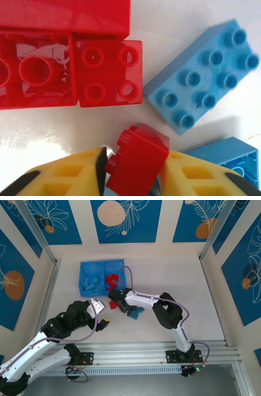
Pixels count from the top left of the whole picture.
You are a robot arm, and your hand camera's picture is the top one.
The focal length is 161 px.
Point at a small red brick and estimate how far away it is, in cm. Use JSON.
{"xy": [142, 149], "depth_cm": 7.5}
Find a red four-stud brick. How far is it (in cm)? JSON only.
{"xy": [108, 73], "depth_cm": 7.5}
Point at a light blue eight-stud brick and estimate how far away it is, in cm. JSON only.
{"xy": [204, 75], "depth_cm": 8.8}
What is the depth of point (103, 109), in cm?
10.0
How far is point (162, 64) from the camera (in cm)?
10.2
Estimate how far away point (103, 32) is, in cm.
6.4
